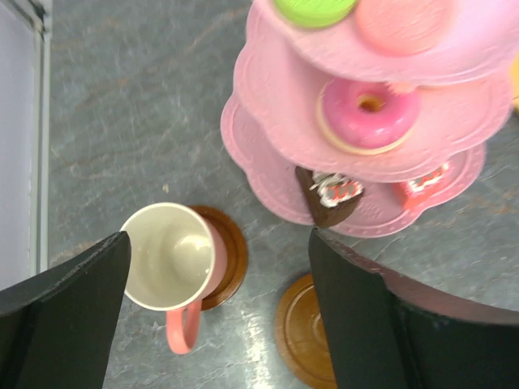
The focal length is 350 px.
[request] In the camera's view, which way would the pink mug @ 178,263 need to slide to line up with the pink donut @ 367,115: right or left?
[reply] right
[request] With x increasing toward the image's left edge, which of the pink donut @ 367,115 or the pink mug @ 178,263 has the smaller x?
[reply] the pink donut
[request] Which side of centre, left or right, is the only one the part of the pink scalloped stand @ 379,218 is absent from?
[reply] left
